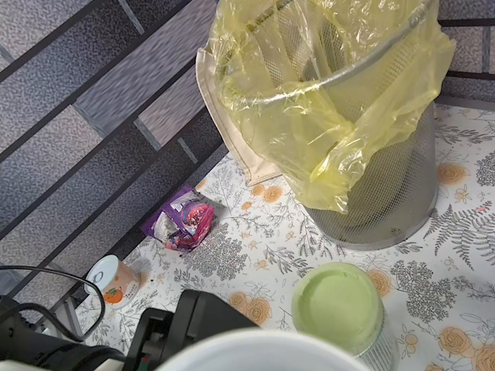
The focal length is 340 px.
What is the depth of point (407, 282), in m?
0.428
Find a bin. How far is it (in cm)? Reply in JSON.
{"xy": [382, 193], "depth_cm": 39.5}
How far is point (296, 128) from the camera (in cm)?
30.6
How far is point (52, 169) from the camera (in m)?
0.620
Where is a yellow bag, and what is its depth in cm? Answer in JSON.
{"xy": [293, 125], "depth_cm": 30.6}
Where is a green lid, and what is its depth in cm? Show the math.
Location: (338, 308)
Edge pixels: (297, 285), (382, 323)
Span in pixels = sqrt((382 - 297)^2 + (323 - 285)^2) = 93 px
Real span ≈ 8.0 cm
Distance = focal length * real span / span in pixels = 340 * 8.0 / 93 = 29.2 cm
